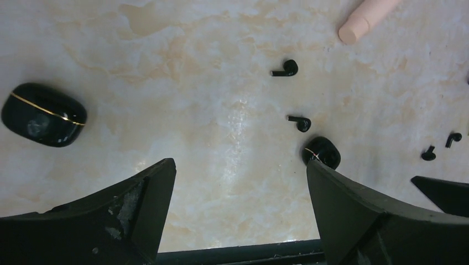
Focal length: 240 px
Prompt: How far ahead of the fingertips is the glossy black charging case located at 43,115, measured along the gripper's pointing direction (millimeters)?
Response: I'd say 47 mm.

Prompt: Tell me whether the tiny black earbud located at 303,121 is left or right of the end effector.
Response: From what I can see, right.

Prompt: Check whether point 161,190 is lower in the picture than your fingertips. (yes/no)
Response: Yes.

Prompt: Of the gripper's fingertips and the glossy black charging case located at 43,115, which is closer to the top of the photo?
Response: The glossy black charging case located at 43,115 is nearer the top of the photo than the gripper's fingertips.

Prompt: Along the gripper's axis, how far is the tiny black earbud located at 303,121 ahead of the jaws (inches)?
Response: Close to 4.6 in.

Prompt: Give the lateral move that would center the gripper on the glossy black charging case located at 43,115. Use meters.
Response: Just about 0.152 m left.

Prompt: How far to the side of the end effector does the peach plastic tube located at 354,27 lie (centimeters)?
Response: Something like 13.3 cm right.

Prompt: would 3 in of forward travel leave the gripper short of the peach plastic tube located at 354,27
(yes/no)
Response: yes

